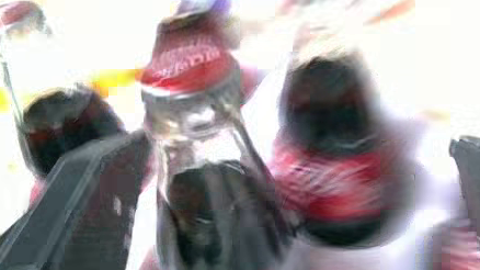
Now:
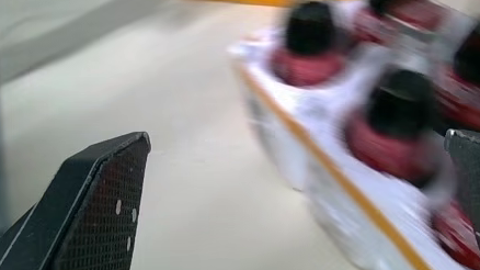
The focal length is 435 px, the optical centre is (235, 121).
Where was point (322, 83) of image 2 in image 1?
hidden
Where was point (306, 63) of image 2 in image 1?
hidden
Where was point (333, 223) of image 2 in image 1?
out of view
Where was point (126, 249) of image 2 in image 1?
on the gripper
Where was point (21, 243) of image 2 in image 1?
on the gripper
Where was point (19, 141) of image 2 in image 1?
out of view
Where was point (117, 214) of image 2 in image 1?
on the gripper
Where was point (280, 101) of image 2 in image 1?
hidden
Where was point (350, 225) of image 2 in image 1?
out of view
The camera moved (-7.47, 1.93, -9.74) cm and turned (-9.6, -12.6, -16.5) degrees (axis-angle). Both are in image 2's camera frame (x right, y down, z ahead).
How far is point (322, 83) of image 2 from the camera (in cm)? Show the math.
Match in image 1: hidden, so can't triangulate
Depth ~ 30.5 cm
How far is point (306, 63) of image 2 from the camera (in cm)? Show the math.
Match in image 1: hidden, so can't triangulate
Depth ~ 29.7 cm
